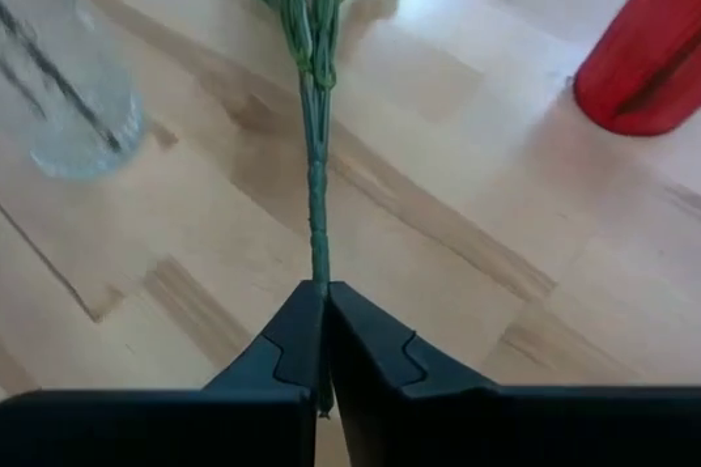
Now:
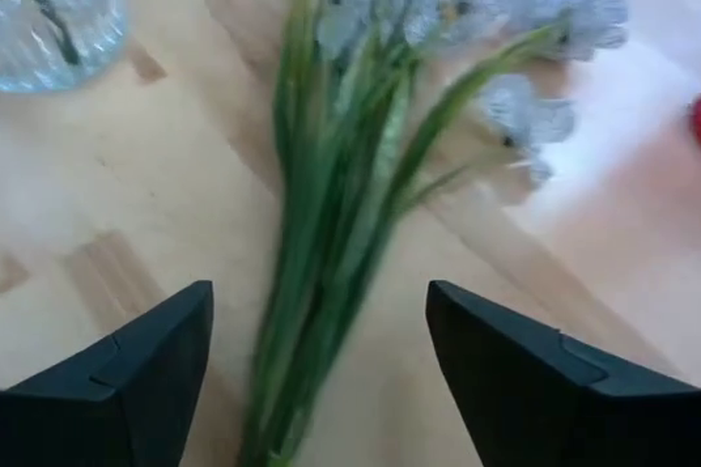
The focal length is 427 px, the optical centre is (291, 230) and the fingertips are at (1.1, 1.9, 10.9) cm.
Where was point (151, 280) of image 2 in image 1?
[200, 287]
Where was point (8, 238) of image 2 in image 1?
[105, 274]
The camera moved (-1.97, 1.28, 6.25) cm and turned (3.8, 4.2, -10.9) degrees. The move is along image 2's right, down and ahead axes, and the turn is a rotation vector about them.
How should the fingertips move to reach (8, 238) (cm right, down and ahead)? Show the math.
Match in image 1: (105, 274)
Lens distortion: small
Corrected for the turn = (105, 274) rotated by (-3.8, -4.2, 10.9) degrees = (57, 264)
Shift in x = 57 - 8 = 49 px
Pixels from centre = 57 - 291 = -234 px
Depth = (focal length * move right - pixels from centre * move ahead) / shift = (427 * (-1.97) - (-234) * 6.25) / 49 = (-841.19 - (-1462.5)) / 49 = 621.31 / 49 = 12.7 cm
Right of the camera = (x - centre x) * depth / focal length = (8 - 291) * 12.7 / 427 = -8.4 cm
Down from the camera = (y - centre y) * depth / focal length = (238 - 230) * 12.7 / 427 = 0.2 cm
Offset = (right, down, depth) - fingertips = (-8.4, 0.2, 12.7) - (1.1, 1.9, 10.9) = (-9.5, -1.7, 1.8) cm
Between the fingers? no
